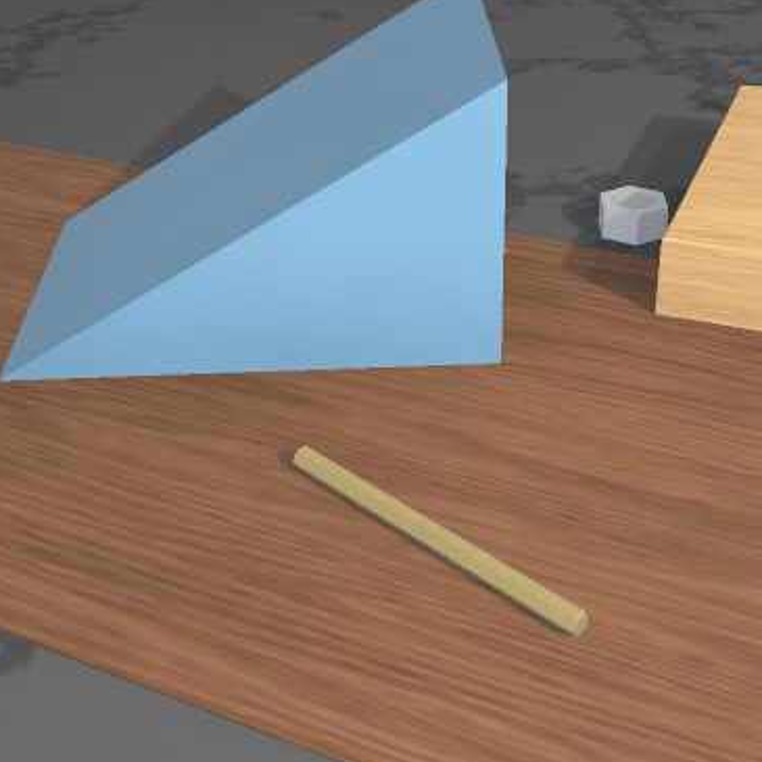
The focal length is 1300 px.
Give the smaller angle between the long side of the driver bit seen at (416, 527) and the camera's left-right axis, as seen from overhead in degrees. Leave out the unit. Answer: 45
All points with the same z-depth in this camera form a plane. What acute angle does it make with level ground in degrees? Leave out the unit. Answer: 57
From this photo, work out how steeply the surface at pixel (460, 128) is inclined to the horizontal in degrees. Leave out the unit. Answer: 90
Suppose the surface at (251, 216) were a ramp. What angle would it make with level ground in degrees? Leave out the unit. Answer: 30
